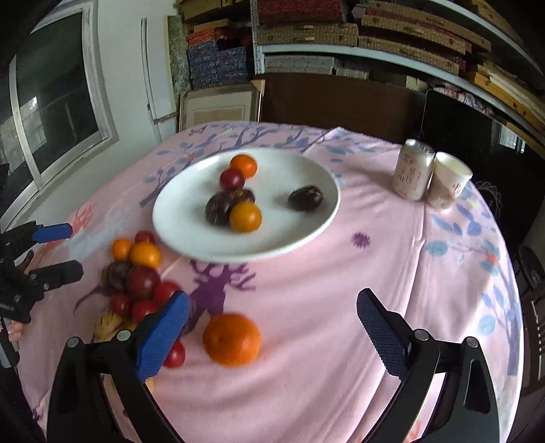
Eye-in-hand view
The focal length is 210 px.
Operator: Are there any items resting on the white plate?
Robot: Yes, there are.
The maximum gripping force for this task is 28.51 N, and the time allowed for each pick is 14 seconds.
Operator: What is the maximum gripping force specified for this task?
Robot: 28.51 N
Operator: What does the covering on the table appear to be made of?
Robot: It appears to be made of fabric.
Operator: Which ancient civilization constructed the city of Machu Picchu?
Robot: The Inca civilization constructed Machu Picchu.
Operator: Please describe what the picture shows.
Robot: The picture shows a table with a pink patterned covering, on which a white plate and various round fruits or vegetables are arranged, with gripper fingers visible at the lower edge and stacked items on shelves behind.
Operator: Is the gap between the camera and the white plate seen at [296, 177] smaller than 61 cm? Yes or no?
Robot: yes
